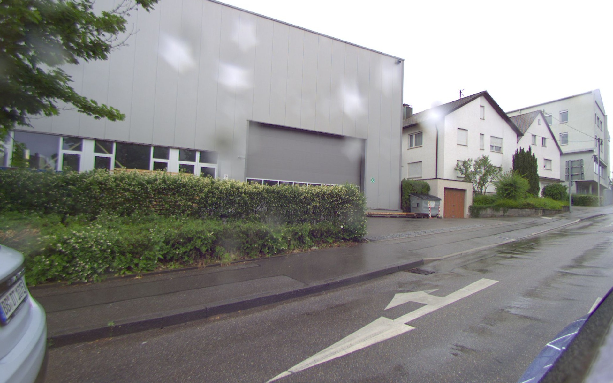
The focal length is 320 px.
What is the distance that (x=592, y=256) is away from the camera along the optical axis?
25.9ft

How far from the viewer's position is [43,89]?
6188 millimetres

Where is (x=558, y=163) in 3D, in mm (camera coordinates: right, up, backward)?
(33703, 3103, -41689)

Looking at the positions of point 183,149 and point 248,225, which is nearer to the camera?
point 248,225

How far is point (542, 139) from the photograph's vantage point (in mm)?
40435

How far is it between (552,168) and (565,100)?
15294 mm

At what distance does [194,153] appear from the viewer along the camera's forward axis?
16496mm

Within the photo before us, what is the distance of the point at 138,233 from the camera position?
19.3ft

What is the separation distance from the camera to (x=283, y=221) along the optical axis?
830cm

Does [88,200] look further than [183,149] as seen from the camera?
No

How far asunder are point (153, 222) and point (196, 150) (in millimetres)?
10417

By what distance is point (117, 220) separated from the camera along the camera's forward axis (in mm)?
6369

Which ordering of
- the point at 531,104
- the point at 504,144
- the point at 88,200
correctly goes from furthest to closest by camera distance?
the point at 531,104
the point at 504,144
the point at 88,200

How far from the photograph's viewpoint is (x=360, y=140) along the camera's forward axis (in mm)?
21376

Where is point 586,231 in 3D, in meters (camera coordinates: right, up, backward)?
(11.94, -1.76, -13.33)

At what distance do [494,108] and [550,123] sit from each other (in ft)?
97.5

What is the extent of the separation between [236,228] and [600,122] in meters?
62.7

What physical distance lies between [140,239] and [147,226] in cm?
50

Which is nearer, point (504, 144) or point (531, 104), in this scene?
point (504, 144)

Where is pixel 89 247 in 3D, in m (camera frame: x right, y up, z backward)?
(-3.44, -0.92, -5.11)

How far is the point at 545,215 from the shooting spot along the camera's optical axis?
68.1 ft

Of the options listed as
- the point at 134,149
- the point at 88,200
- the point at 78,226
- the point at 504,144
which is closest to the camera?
the point at 78,226

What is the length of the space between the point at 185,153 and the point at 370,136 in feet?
38.7
